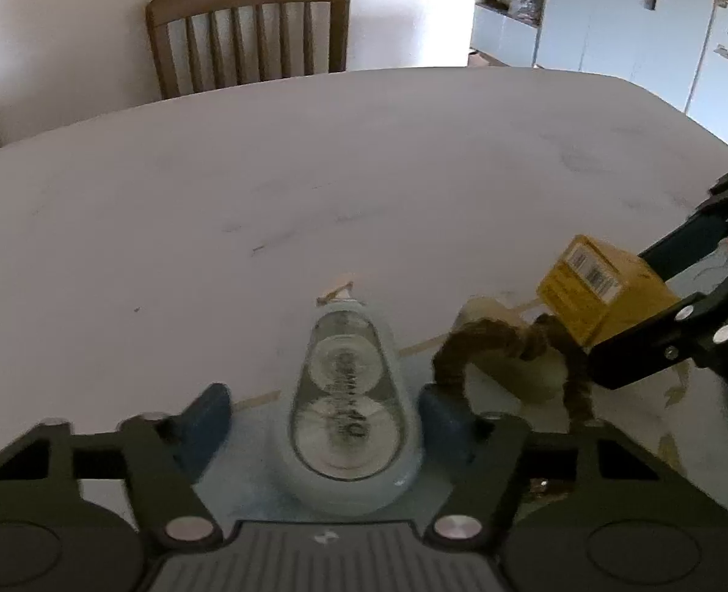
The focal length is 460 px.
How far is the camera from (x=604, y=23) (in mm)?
1759

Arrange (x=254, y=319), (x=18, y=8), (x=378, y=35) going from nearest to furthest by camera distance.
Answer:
(x=254, y=319) < (x=18, y=8) < (x=378, y=35)

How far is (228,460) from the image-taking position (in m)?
0.147

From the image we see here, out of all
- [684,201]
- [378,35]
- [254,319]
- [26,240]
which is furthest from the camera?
[378,35]

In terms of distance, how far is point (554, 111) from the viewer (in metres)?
0.378

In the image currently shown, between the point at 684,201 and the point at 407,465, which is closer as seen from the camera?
the point at 407,465

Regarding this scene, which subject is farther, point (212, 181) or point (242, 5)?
point (242, 5)

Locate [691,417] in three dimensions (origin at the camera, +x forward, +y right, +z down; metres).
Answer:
(0.166, 0.152, 0.056)

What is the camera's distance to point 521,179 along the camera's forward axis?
0.938ft

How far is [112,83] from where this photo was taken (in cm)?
82.4

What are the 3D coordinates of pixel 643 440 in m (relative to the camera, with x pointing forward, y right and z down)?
(0.159, 0.118, 0.061)

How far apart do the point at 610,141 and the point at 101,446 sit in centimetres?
42.1

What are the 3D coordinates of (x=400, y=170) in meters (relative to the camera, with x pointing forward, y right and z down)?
(0.279, 0.024, -0.078)

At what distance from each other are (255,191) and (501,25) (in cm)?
283.1

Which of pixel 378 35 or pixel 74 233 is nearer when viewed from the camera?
pixel 74 233

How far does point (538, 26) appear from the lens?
2.157 metres

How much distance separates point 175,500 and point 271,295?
5.55 inches

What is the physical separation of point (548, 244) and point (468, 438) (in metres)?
0.167

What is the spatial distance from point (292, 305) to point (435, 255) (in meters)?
0.077

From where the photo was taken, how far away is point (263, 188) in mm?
257

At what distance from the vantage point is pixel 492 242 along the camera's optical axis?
238 mm

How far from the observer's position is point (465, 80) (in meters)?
0.404

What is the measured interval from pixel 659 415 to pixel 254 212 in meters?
0.227
